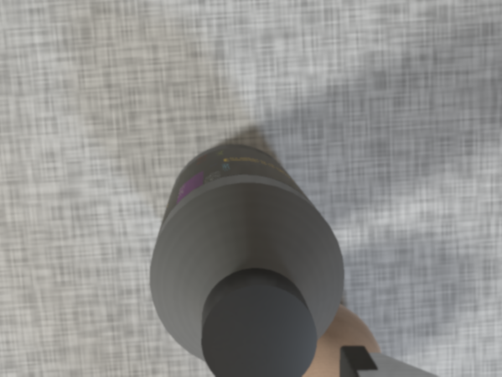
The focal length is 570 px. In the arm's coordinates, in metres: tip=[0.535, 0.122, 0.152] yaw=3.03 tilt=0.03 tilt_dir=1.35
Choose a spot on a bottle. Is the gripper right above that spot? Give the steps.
Bottle: pixel (245, 266)
Spot straight below the gripper: (176, 244)
Gap right in the picture ≈ 0.021 m
Gap up in the picture ≈ -0.001 m
Picture right, in the arm's axes = (cos(yaw), sin(yaw)) = (cos(3.03), sin(3.03)) = (-0.994, 0.111)
Picture up, in the arm's axes = (-sin(yaw), cos(yaw)) = (-0.111, -0.994)
Move = gap right * picture right + gap up * picture up = 0.021 * (-0.994, 0.111) + (-0.001) * (-0.111, -0.994) = (-0.021, 0.003) m
Goal = tip + move = (0.535, 0.122) + (-0.021, 0.003) = (0.514, 0.125) m
Length of the move = sqrt((-0.021)^2 + 0.003^2) = 0.021 m
Lined up (within 0.02 m)? 0.021 >= 0.02, so no
